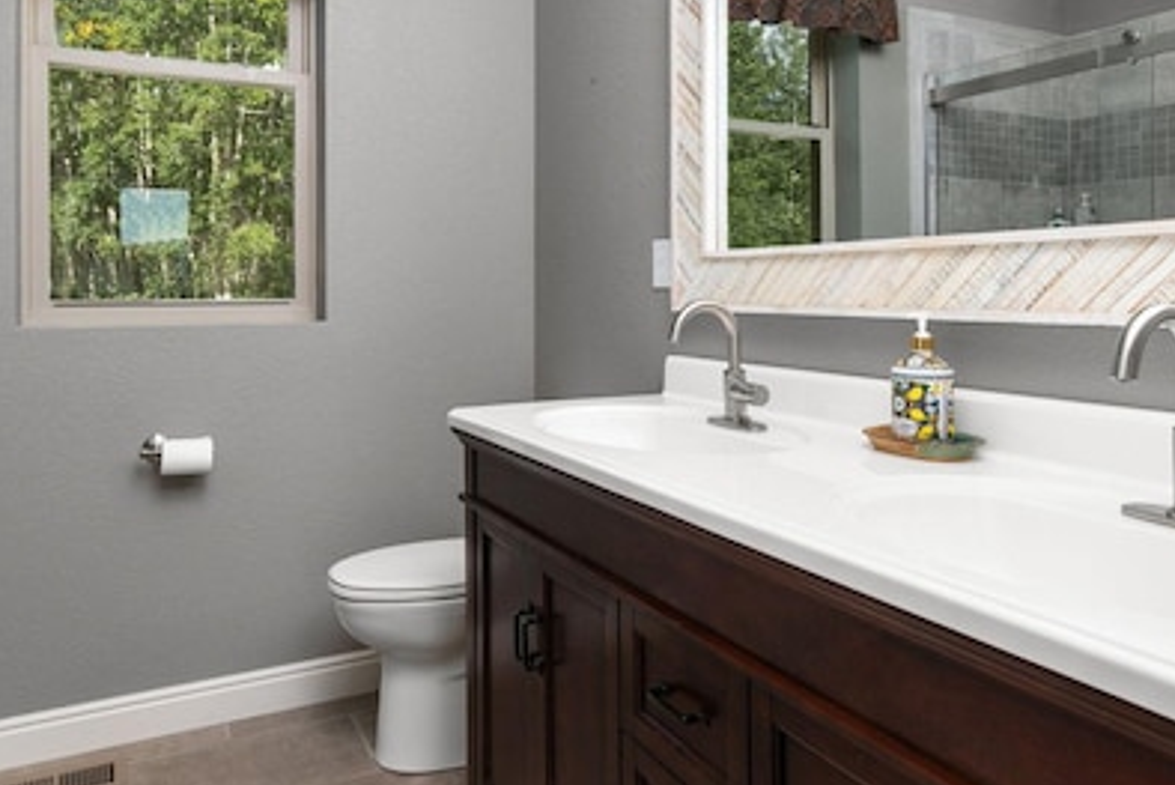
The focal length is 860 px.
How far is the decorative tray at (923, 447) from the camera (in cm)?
117.1
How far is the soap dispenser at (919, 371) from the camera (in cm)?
118.7
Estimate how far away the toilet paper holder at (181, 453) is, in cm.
209.2
